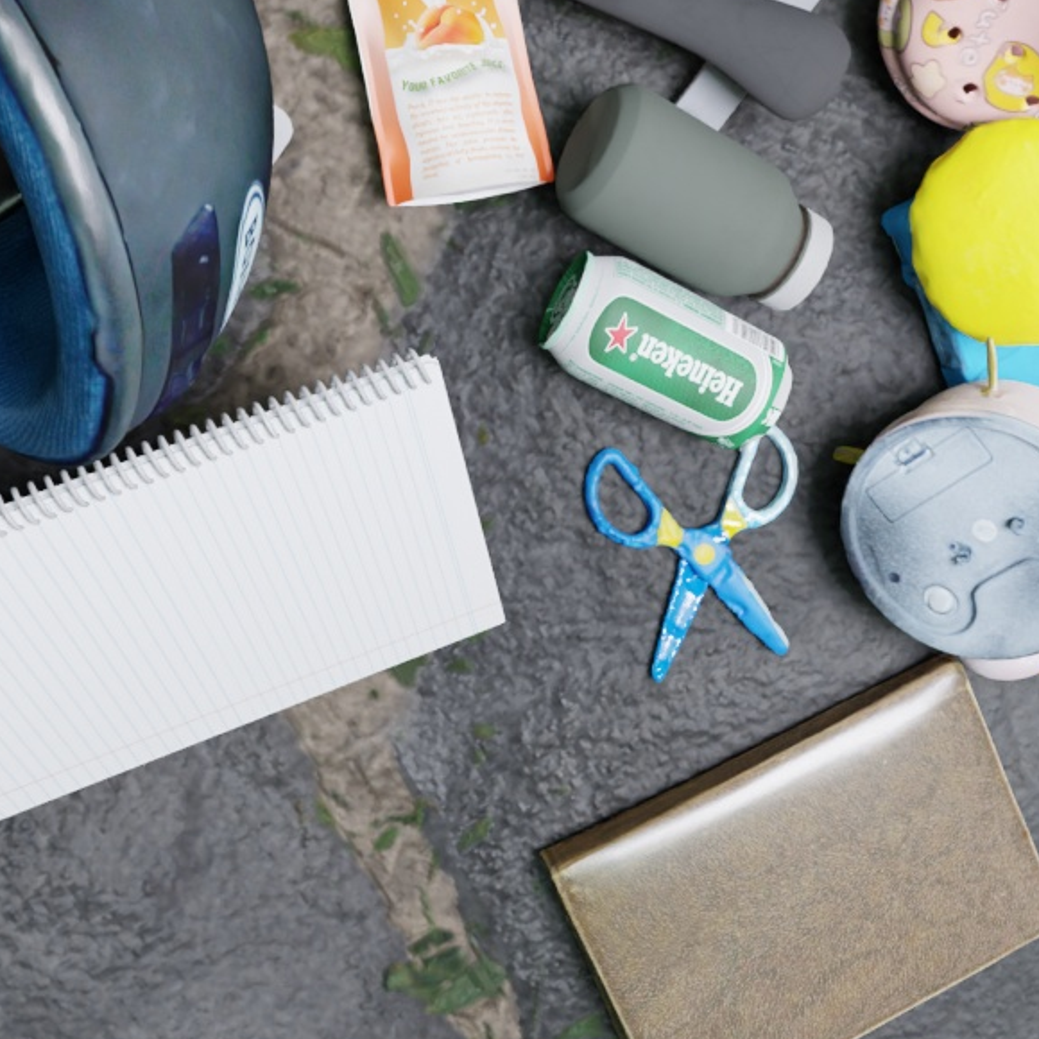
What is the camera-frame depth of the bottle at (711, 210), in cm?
66.6
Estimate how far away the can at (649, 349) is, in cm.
68.5
